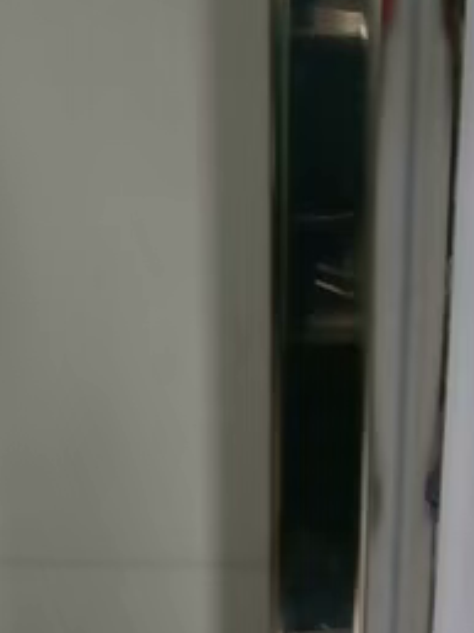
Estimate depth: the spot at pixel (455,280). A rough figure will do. The spot at pixel (455,280) sits about 14 centimetres away.
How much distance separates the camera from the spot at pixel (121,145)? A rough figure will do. Approximately 14 centimetres.
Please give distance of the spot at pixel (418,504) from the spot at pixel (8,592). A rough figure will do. Looks like 7 centimetres.
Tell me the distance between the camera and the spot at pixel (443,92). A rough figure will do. The depth is 13 centimetres.
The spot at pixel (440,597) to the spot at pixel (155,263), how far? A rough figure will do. It comes to 7 centimetres.
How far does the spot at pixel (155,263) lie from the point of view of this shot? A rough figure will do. Depth: 14 centimetres.
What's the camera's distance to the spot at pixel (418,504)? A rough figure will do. Depth: 15 centimetres.
